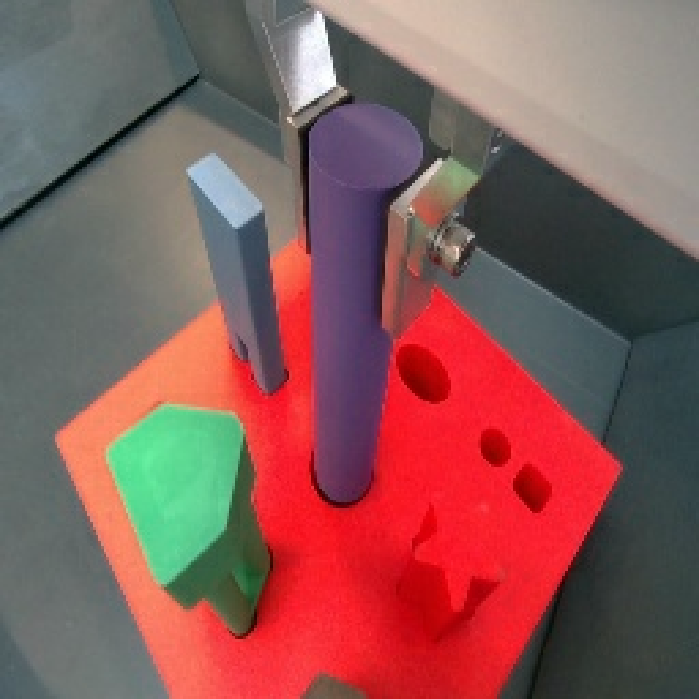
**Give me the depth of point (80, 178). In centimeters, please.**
42 centimeters

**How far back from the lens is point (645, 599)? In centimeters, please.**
22 centimeters

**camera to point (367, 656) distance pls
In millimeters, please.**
196 millimeters

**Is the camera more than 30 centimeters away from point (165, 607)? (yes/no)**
no

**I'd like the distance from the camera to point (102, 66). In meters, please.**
0.44 meters

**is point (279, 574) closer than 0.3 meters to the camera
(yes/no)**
yes

